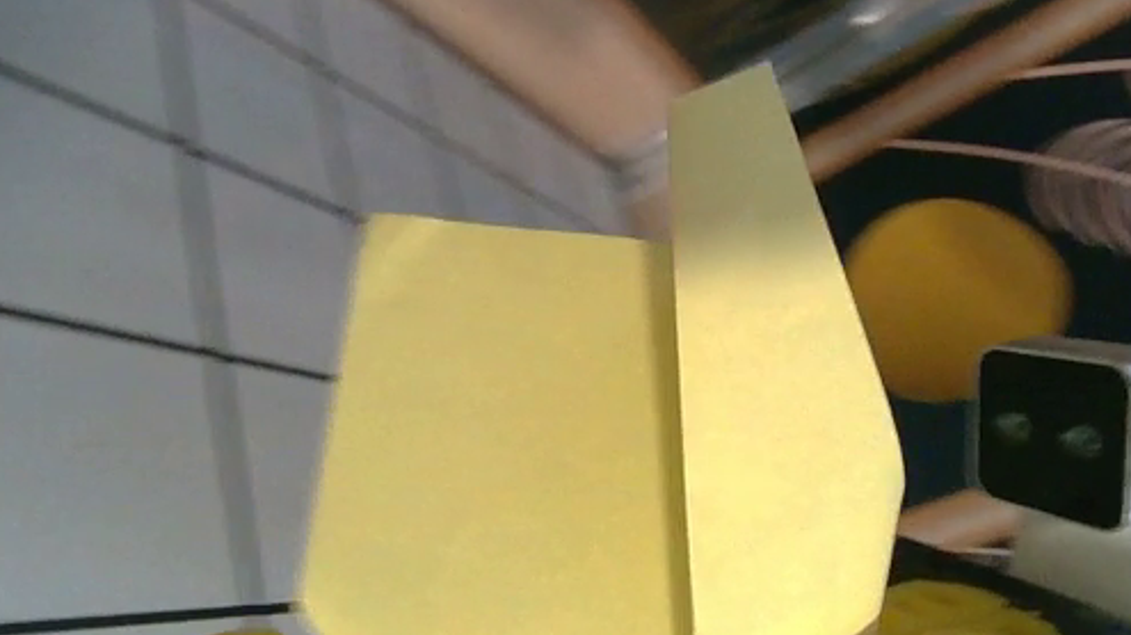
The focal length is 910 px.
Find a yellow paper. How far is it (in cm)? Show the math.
Pixel: (606, 505)
Endpoints: (321, 633), (891, 435)
Apparent size = sqrt((891 - 321)^2 + (633 - 435)^2) = 603 px
Actual size ≈ 12.9 cm
Distance = focal length * actual size / apparent size = 910 * 12.9 / 603 = 19.5 cm
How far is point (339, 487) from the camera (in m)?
0.202
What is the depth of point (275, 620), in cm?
32.2
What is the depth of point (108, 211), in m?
0.335
